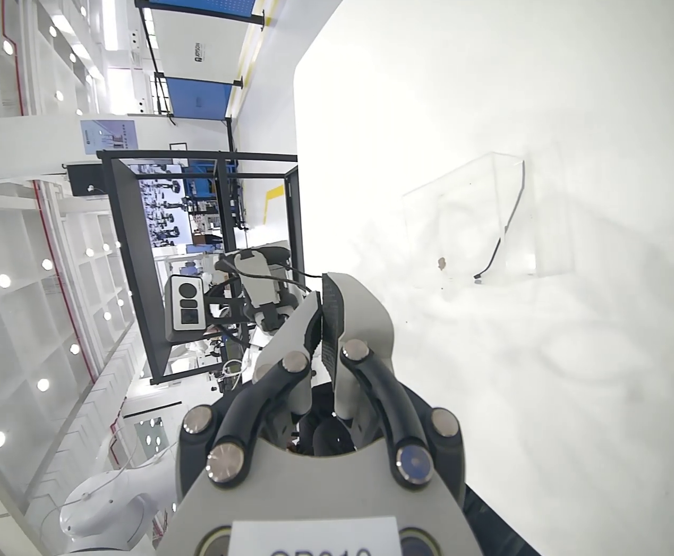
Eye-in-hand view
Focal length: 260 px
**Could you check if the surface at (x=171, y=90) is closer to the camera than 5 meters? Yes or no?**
yes

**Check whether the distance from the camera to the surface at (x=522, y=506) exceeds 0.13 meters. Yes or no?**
yes

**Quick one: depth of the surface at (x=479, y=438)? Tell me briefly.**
0.26 meters, roughly.

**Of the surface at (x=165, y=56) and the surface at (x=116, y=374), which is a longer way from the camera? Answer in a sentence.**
The surface at (x=116, y=374) is the farther one.

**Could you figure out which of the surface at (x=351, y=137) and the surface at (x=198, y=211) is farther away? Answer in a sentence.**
The surface at (x=198, y=211) is more distant.

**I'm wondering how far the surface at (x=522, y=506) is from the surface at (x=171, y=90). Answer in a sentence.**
That's roughly 4.59 meters.

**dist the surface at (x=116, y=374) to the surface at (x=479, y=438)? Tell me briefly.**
Straight line: 5.12 meters.

